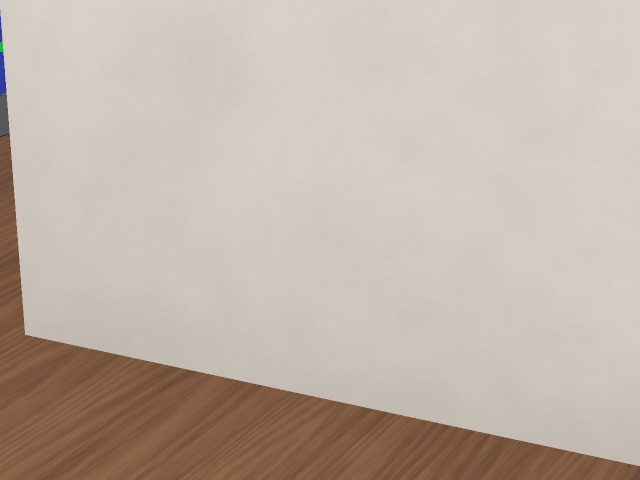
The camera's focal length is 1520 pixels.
what is distance of the spot at (407, 253) to the camera
Tell me briefly.
Answer: Maybe 0.526 metres.
what is distance of the spot at (590, 381) to the camera
Tell me briefly.
Answer: Maybe 0.514 metres.
what is distance of the spot at (103, 416) to the camera
Tell me briefly.
Answer: Maybe 0.548 metres.
what is distance of the spot at (473, 256) to the camera
Tell me briefly.
Answer: Maybe 0.516 metres.
what is distance of the spot at (170, 428) to the camera
Tell me briefly.
Answer: Maybe 0.540 metres.
